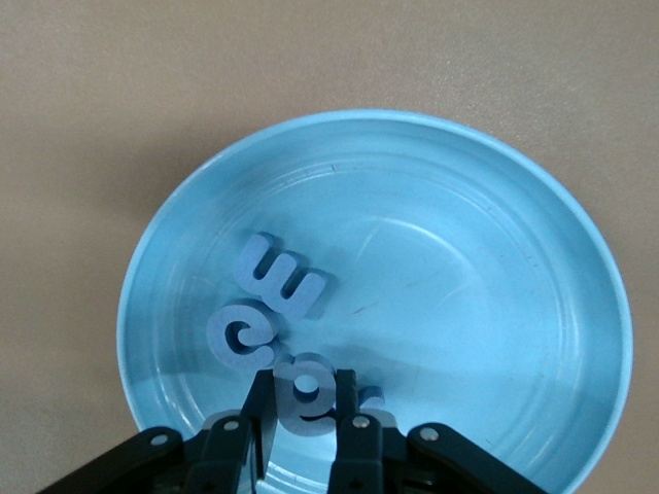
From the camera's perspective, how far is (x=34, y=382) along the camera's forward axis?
195mm

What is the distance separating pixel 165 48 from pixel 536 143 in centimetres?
14.9

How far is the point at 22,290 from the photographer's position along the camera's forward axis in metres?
0.183

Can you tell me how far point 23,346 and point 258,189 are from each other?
0.470 feet

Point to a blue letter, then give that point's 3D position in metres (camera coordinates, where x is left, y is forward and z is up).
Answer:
[305,391], at (0.010, 0.148, -0.053)

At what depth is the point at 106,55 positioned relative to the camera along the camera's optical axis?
0.513 ft

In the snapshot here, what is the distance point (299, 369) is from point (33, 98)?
15.4cm

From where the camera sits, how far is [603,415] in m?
0.152

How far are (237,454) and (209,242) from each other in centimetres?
8.5

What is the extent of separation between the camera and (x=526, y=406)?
171 millimetres

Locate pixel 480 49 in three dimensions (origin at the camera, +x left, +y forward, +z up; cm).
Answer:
(-5.5, 14.6, 7.4)

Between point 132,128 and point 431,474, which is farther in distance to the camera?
point 132,128

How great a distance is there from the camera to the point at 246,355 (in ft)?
0.567

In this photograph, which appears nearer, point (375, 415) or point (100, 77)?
point (375, 415)

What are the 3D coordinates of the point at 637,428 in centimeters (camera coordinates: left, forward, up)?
(-13.7, 17.7, -8.1)

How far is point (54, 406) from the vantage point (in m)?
0.197

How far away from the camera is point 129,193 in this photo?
6.64 inches

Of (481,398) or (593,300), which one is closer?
(593,300)

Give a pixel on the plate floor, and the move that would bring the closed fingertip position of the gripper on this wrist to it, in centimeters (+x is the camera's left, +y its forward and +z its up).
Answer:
(462, 300), offset (-6.5, 0.2, 3.8)
